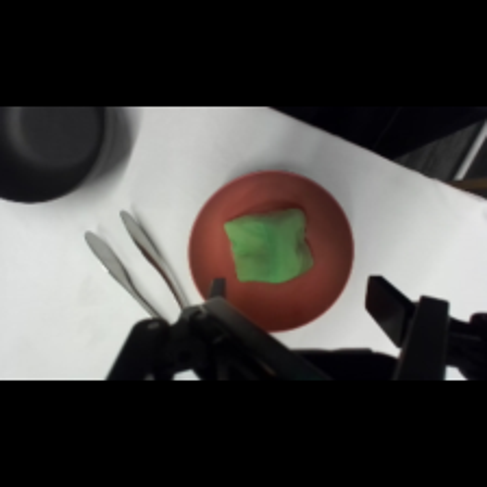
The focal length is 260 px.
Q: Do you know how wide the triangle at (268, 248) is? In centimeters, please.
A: 8.5 cm.
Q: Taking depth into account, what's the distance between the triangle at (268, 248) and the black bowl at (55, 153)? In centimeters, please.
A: 27.7 cm.
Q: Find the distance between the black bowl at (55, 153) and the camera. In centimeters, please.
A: 31.2 cm.
